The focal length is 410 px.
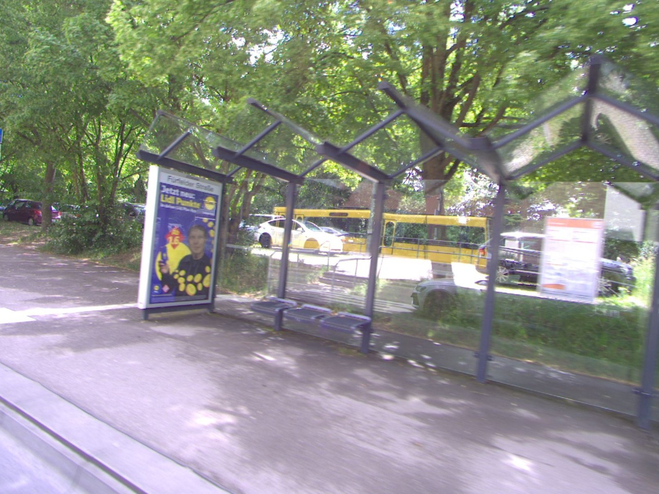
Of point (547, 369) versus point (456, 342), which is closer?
point (547, 369)

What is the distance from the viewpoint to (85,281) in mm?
9112

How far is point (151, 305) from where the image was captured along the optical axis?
19.4 feet

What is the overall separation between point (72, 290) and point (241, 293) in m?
3.42

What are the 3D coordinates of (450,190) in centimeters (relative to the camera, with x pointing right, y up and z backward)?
(385, 172, -1304)

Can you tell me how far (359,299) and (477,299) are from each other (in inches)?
101

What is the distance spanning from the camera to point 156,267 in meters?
5.93

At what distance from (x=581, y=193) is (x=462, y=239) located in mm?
18945

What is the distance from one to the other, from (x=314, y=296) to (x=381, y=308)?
1.62 meters

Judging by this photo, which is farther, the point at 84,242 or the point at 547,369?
the point at 84,242

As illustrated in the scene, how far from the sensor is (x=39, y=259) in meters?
12.7

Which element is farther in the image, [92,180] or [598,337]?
[92,180]

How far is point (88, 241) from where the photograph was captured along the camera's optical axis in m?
14.5

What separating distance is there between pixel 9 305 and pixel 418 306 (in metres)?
7.06

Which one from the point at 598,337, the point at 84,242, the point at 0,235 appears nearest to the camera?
the point at 598,337

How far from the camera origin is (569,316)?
7.96 m

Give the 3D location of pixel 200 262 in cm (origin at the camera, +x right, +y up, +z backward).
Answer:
(-213, -24, -666)

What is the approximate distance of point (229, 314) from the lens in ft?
22.9

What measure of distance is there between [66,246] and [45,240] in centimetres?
188

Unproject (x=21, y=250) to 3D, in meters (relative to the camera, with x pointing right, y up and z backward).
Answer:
(-11.22, -0.13, -14.74)

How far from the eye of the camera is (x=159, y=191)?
19.3ft

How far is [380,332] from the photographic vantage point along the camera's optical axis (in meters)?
7.21

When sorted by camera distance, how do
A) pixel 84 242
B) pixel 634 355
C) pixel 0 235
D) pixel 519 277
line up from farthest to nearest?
pixel 0 235, pixel 84 242, pixel 519 277, pixel 634 355
